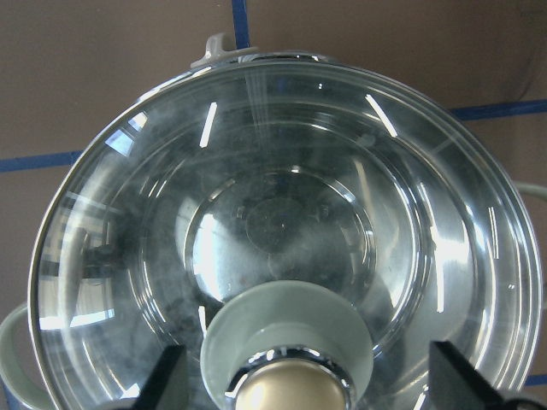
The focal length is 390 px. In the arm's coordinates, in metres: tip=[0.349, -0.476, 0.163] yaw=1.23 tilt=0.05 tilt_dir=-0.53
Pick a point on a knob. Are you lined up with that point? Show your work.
Knob: pixel (286, 337)
Going straight down, the gripper lands at: (305, 350)
Offset right in the picture ~ -0.009 m
Offset up in the picture ~ 0.018 m
Picture right, in the arm's axes = (cos(yaw), sin(yaw)) = (cos(1.23), sin(1.23)) = (0.334, 0.942)
Picture up, in the arm's axes = (-sin(yaw), cos(yaw)) = (-0.942, 0.334)
Move = offset right * picture right + offset up * picture up = -0.009 * (0.334, 0.942) + 0.018 * (-0.942, 0.334) = (-0.020, -0.002) m
New position = tip + move = (0.349, -0.476) + (-0.020, -0.002) = (0.329, -0.478) m
Length of the move = sqrt((-0.020)**2 + (-0.002)**2) = 0.02010 m
Lined up (within 0.02 m)? 0.02010 >= 0.02, so no
